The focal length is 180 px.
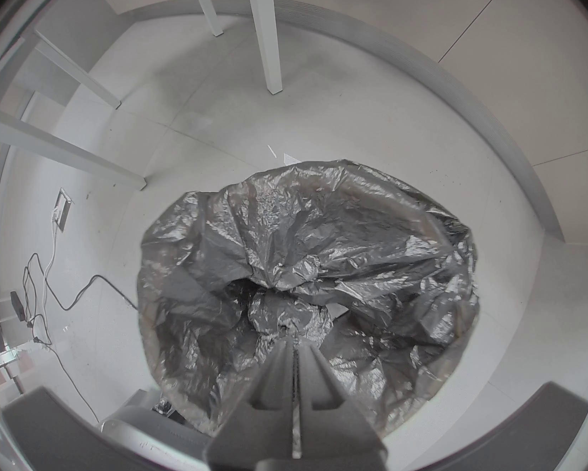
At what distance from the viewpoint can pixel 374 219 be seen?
0.307 feet

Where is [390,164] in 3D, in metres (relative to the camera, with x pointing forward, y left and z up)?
(0.354, -0.204, 0.153)

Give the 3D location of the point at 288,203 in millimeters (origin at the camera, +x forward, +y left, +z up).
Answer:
(95, 3, 16)

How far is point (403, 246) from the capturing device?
95 millimetres

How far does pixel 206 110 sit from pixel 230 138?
0.11m

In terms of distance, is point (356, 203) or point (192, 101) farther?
point (192, 101)

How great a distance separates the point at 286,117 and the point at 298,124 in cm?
2.9

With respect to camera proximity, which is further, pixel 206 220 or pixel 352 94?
pixel 352 94

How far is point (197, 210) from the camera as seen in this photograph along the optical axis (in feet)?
0.31

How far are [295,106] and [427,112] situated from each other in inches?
13.44

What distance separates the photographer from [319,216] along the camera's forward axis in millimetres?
100

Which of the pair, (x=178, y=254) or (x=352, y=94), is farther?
(x=352, y=94)

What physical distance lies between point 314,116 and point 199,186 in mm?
282

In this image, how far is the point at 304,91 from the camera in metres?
0.35

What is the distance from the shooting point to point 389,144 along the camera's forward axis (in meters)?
0.35

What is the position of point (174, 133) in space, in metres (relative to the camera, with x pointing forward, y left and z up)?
(0.347, 0.274, 0.237)

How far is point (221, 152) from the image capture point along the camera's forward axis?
347mm

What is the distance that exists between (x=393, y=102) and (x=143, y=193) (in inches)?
24.62

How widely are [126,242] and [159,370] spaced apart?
1.312ft

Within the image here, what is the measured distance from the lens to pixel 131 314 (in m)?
0.33

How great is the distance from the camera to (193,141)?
0.35m
